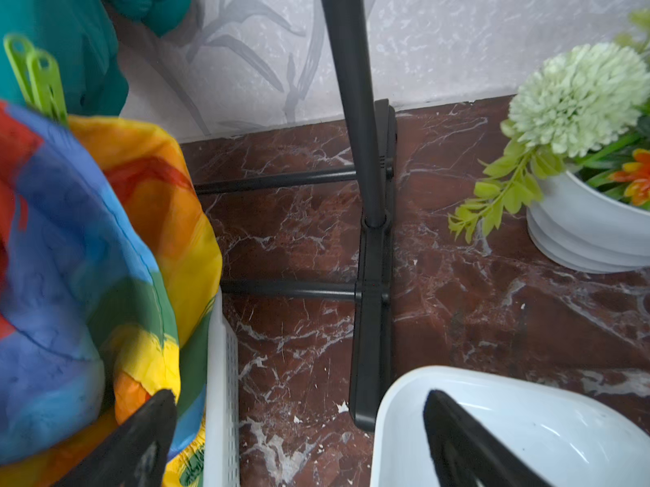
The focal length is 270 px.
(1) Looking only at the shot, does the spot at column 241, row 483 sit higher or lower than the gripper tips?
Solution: Lower
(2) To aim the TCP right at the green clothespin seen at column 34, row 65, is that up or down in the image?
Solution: up
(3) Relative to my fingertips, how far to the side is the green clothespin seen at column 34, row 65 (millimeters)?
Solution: left 133
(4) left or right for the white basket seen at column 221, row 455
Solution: left
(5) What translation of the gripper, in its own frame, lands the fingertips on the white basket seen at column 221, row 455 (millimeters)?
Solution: left 55; down 126; forward 49
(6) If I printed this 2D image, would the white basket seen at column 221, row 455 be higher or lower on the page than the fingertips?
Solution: Lower
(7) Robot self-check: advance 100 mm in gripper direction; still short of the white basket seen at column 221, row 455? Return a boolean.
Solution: False
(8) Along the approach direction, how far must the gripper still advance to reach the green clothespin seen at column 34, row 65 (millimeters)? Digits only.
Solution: 96
